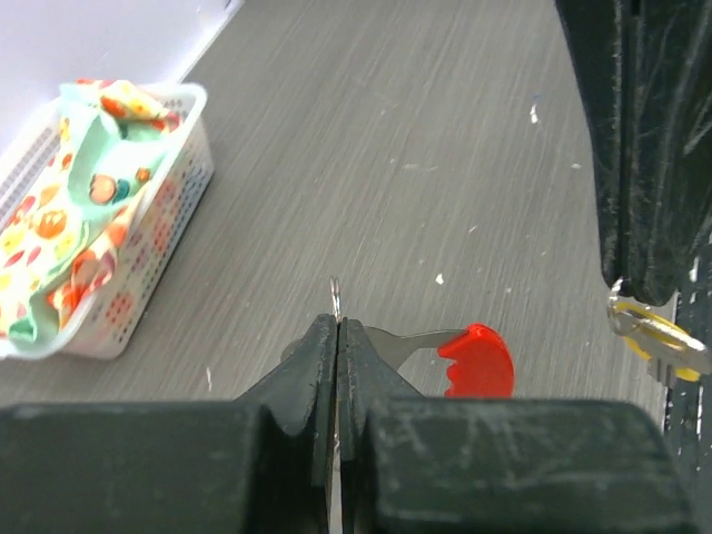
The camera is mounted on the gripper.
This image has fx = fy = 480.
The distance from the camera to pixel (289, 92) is 682 mm.
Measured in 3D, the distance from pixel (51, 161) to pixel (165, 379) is 342 mm.
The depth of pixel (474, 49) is 632 mm.
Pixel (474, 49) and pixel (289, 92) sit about 257 mm from each other.
